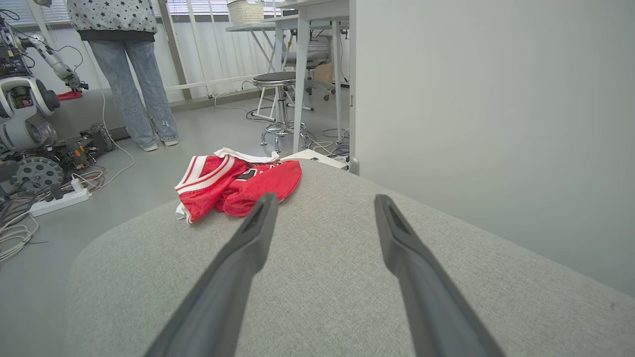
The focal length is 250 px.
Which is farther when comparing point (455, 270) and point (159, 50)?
point (159, 50)

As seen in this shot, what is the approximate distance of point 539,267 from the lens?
0.971 ft

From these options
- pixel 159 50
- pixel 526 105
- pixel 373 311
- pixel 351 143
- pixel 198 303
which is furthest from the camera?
pixel 159 50

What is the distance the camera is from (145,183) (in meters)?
1.388

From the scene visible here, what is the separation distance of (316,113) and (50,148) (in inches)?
77.65

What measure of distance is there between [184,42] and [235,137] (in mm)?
1512

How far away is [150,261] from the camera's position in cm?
34.7

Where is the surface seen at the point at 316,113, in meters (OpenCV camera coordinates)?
(-0.009, -0.626, 2.395)

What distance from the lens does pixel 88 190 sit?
1356 millimetres

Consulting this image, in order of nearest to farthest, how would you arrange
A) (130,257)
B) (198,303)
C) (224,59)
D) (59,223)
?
(198,303) → (130,257) → (59,223) → (224,59)

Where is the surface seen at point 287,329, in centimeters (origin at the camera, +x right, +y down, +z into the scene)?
(-3.0, 15.5, 24.5)

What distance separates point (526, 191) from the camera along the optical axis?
481 millimetres

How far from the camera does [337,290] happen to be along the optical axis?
0.907ft

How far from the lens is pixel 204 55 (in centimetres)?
275.8

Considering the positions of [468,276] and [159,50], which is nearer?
[468,276]

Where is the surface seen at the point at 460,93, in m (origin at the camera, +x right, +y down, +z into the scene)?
(0.307, -0.178, 0.518)

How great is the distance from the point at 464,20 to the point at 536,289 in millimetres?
476

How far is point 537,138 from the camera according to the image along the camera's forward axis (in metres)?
0.437

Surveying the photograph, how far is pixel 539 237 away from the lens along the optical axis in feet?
1.604

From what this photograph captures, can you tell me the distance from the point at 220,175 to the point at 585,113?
61.9cm

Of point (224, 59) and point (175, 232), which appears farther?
point (224, 59)

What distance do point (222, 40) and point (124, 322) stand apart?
3.220 m

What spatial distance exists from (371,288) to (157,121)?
195.9 centimetres
